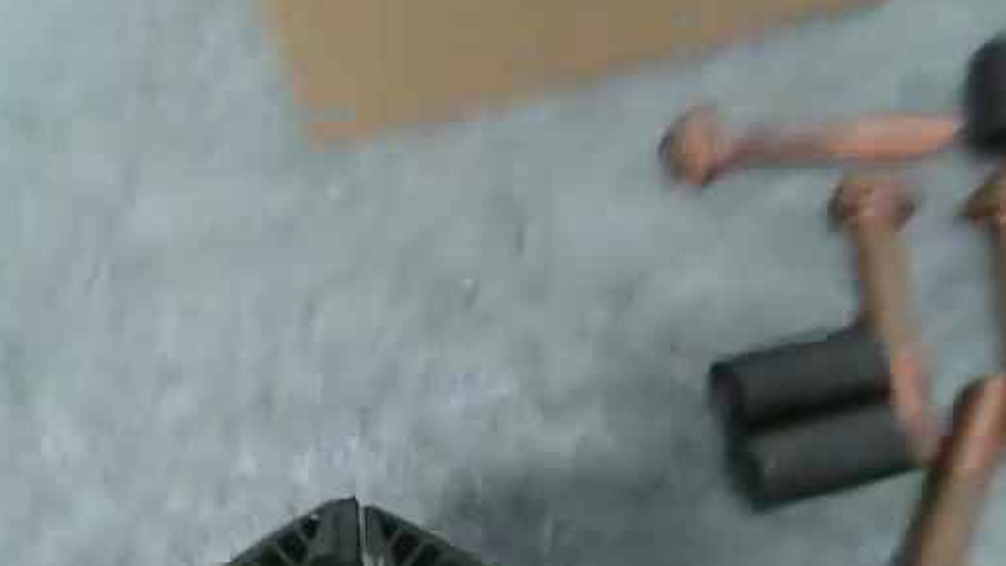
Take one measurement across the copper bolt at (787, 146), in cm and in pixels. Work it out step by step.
Real size: about 7.6 cm
Opposite edges: (661, 146), (948, 146)
Size in the image = 948 - 661 = 287 px
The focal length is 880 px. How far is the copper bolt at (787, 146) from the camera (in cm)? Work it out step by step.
Depth = focal length * real size / size in the image = 880 * 7.6 / 287 = 23.3 cm
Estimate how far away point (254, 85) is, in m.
0.265
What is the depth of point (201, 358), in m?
0.219
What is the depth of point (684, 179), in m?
0.234
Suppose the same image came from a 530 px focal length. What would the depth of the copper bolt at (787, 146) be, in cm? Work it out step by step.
Depth = focal length * real size / size in the image = 530 * 7.6 / 287 = 14.0 cm
